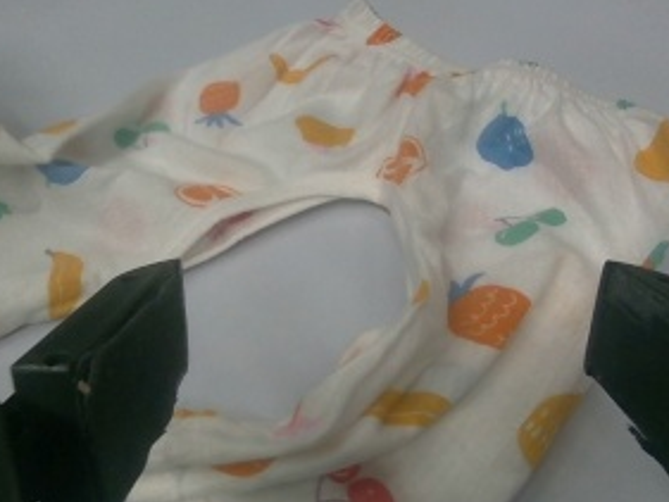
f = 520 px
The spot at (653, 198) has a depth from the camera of 19.7 cm.
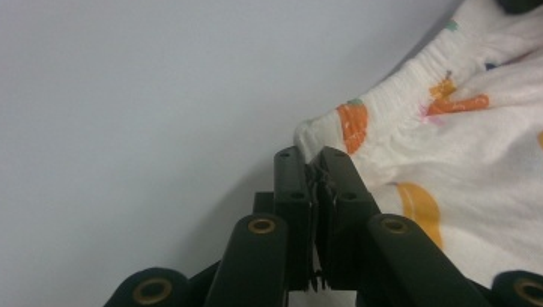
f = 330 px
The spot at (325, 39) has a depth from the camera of 19.3 cm.
